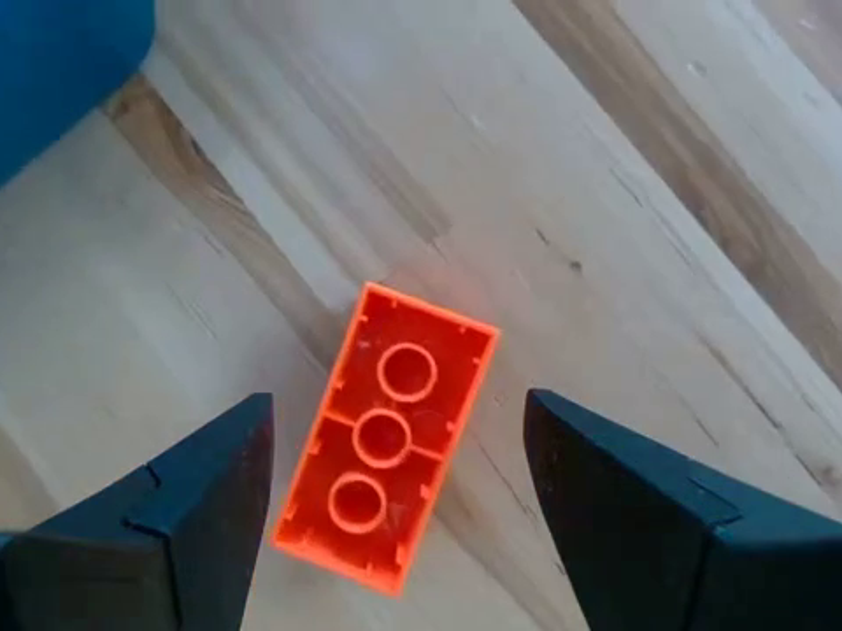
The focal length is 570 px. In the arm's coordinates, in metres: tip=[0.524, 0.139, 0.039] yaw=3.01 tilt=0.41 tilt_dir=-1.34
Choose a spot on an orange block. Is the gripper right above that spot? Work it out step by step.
Orange block: at (413, 365)
Spot straight below the gripper: (413, 399)
Gap right in the image ~ 0.000 m
Gap up in the image ~ 0.007 m
Image right, in the arm's axes = (cos(yaw), sin(yaw)) = (cos(3.01), sin(3.01)) = (-0.991, 0.131)
Image up, in the arm's axes = (-sin(yaw), cos(yaw)) = (-0.131, -0.991)
Move = gap right * image right + gap up * image up = 0.000 * (-0.991, 0.131) + 0.007 * (-0.131, -0.991) = (-0.001, -0.007) m
Target = tip + move = (0.524, 0.139) + (-0.001, -0.007) = (0.523, 0.132) m
Length of the move = sqrt((-0.001)**2 + (-0.007)**2) = 0.007 m
Lined up (within 0.02 m)? 0.007 < 0.02, so yes
